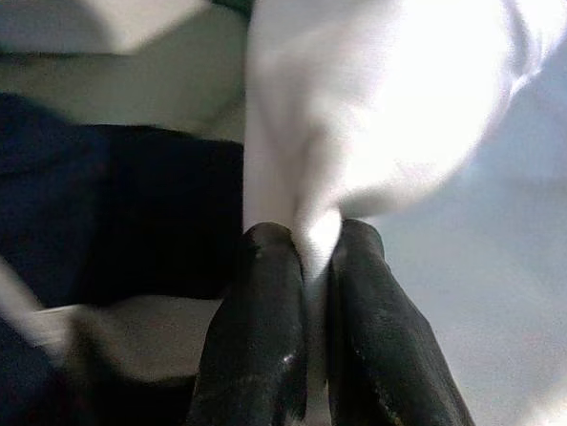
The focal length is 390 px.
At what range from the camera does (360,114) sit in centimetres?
8.2

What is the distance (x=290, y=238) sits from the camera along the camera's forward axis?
0.249 ft

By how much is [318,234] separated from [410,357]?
27 mm

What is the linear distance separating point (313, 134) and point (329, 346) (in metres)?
0.042

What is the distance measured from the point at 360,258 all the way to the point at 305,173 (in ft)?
0.065

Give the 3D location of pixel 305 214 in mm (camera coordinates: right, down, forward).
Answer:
(4, 0, 74)

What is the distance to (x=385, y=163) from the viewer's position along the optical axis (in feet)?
0.262

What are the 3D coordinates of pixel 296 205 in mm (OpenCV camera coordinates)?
(3, -1, 77)

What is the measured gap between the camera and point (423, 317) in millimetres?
64

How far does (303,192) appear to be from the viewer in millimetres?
76

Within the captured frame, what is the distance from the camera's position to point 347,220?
0.077 meters

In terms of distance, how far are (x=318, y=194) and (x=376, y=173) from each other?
13mm

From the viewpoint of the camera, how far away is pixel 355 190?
75mm

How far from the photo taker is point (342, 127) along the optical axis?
0.079 meters

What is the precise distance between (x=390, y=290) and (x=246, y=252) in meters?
0.027

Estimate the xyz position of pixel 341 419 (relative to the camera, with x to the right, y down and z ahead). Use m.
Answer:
(0.010, 0.035, 0.065)

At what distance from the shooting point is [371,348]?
0.187 feet
